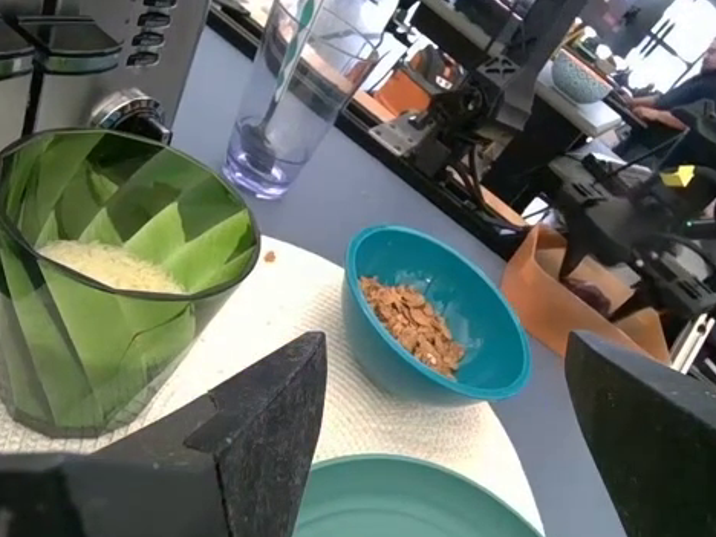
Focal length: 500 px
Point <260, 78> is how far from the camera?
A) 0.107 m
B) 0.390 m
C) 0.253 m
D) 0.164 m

B)

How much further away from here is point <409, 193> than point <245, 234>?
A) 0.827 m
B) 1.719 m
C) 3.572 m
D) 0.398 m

D)

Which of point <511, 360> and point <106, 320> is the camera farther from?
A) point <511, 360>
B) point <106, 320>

A)

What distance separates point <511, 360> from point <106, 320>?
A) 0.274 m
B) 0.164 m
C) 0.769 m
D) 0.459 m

A)

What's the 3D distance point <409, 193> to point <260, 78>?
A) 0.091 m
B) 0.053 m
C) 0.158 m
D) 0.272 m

D)

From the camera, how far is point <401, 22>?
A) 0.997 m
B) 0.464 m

A)

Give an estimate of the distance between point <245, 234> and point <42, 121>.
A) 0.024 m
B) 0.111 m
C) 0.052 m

B)

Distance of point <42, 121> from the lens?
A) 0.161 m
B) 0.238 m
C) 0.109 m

B)

